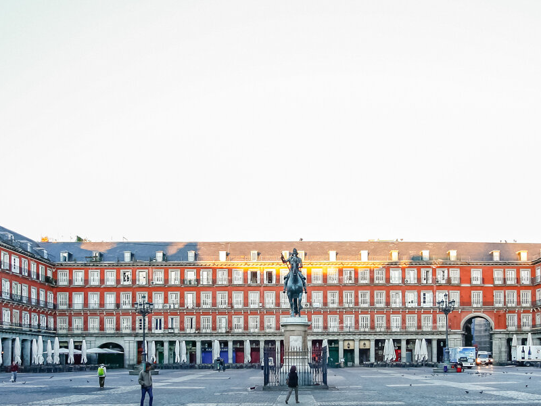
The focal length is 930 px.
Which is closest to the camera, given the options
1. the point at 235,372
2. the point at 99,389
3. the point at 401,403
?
the point at 401,403

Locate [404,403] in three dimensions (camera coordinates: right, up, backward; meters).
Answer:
(3.81, -5.71, -26.34)

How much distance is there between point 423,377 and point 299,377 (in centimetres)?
1701

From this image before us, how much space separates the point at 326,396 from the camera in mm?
31037

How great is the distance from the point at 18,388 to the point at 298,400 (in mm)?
17055

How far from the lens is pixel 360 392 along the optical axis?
33419 mm

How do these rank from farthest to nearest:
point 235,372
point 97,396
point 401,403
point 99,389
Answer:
point 235,372
point 99,389
point 97,396
point 401,403

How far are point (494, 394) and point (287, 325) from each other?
8499 mm

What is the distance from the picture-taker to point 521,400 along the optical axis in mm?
26890

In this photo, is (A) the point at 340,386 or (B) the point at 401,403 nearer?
(B) the point at 401,403

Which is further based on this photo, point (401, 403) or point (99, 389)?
point (99, 389)

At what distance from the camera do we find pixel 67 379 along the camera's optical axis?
51.7 meters

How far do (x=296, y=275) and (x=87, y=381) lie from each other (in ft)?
58.8

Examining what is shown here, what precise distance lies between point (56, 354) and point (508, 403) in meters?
56.9

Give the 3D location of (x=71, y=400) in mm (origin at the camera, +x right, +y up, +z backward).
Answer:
(-6567, -6509, -30862)

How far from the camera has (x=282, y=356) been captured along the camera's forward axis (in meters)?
36.8

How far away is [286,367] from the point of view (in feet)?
119

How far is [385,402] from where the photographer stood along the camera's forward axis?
27193 millimetres

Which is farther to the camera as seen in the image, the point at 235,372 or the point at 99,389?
the point at 235,372

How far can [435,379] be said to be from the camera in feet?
152

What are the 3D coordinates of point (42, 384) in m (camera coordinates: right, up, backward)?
(-10.76, -8.57, -44.18)

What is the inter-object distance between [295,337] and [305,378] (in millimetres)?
1603

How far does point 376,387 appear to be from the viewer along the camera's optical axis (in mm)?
37951
